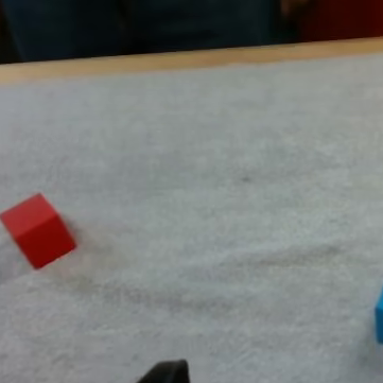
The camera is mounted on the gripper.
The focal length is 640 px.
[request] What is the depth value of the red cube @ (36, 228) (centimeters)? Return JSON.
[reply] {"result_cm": 53.0}
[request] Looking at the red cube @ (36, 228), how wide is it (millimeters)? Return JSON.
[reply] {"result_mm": 40}
